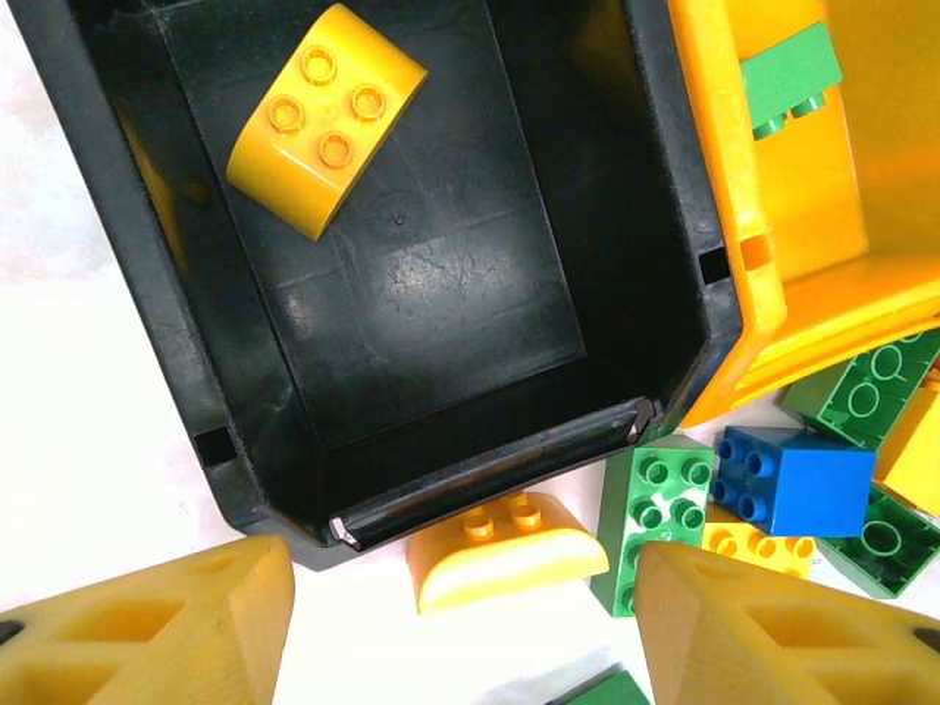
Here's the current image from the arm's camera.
Comparing the black bin located at <510, 307> with the blue brick located at <795, 483>, which one lies farther from the fingertips of the gripper?
=> the blue brick
left or right: the green lego located at <657, 481> position relative to gripper in the image?
=> right
As the image shows it, is the blue brick located at <795, 483> left or right of the yellow lego located at <325, 116>?
=> right
vertically in the picture, does the yellow lego located at <325, 116> go down or up to reach the black bin located at <510, 307>?
=> down
On screen, must the yellow lego located at <325, 116> move down or up to reach the green lego located at <657, 481>?
=> down
